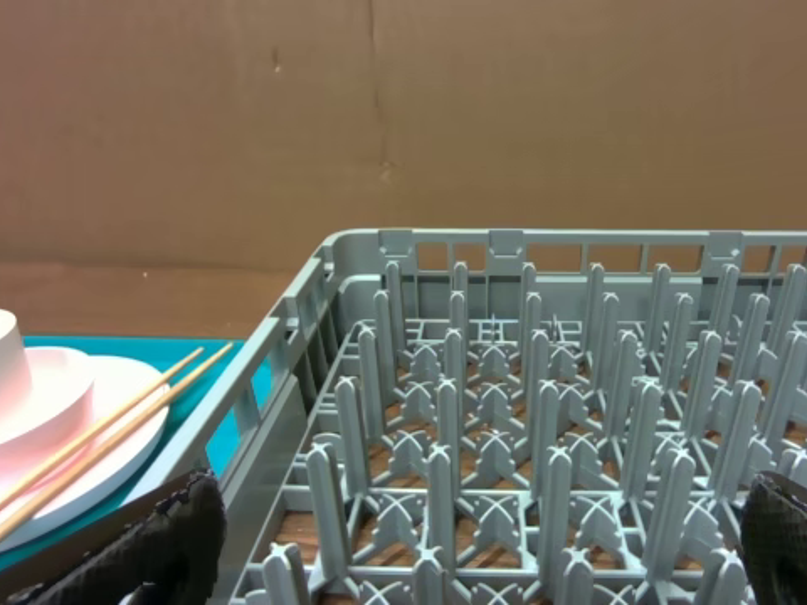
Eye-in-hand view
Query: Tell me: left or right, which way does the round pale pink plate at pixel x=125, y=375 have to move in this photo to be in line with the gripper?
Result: Right
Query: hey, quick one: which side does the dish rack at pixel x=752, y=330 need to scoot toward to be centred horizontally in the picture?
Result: Left
